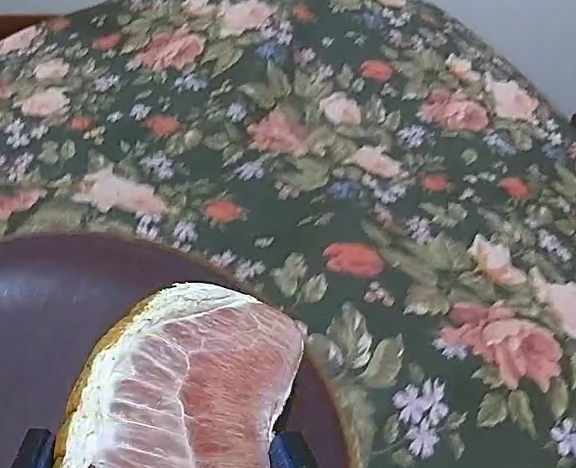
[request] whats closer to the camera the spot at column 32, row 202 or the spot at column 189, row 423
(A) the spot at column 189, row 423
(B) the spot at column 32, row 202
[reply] A
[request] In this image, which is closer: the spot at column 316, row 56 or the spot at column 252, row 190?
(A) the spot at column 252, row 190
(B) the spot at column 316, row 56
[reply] A
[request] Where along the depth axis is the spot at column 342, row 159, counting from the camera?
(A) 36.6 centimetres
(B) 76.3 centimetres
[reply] A
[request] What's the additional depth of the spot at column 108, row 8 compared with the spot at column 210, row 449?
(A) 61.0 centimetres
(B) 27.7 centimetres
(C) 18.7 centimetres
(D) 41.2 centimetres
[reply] D
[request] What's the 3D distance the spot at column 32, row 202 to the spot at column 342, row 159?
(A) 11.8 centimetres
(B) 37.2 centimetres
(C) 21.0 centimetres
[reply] C
